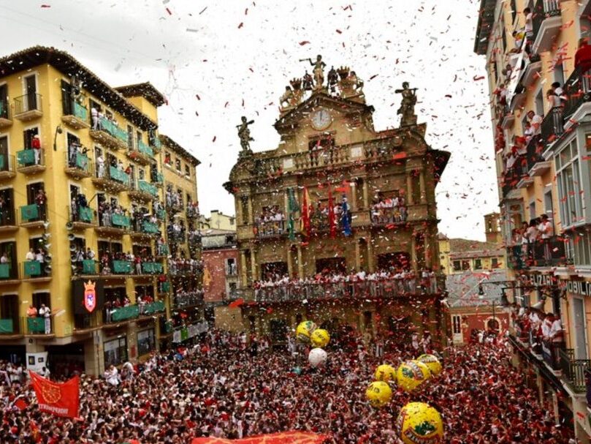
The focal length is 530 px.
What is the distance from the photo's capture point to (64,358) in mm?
27490

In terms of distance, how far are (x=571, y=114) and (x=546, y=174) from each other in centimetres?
555

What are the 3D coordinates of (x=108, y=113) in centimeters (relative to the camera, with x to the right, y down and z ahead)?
(-1106, -640, 3082)

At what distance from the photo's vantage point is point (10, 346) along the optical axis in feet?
87.9

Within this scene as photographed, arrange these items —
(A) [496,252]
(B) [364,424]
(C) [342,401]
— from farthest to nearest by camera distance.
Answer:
(A) [496,252]
(C) [342,401]
(B) [364,424]

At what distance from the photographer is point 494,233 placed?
6237cm

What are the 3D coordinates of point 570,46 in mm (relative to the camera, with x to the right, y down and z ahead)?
(6825, -4362, 13432)

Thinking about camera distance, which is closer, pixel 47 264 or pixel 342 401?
pixel 342 401

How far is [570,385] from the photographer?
13672mm

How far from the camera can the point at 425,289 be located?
31307 millimetres

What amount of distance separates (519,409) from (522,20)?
12764 millimetres

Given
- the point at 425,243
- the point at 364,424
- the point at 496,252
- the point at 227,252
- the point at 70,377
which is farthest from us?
the point at 496,252

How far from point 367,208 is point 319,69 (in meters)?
9.83

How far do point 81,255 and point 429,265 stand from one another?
65.1ft

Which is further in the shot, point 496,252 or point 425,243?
point 496,252

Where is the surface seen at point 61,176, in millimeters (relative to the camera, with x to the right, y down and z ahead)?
(-11471, -2223, 25473)

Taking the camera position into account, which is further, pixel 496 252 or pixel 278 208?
pixel 496 252

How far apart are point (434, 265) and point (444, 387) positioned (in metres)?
14.3

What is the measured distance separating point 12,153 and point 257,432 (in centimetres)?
1967

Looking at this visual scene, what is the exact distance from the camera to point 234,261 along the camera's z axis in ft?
162

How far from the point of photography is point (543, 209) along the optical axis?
1795 centimetres

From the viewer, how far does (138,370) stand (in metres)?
26.6

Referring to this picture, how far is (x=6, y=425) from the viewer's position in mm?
13735
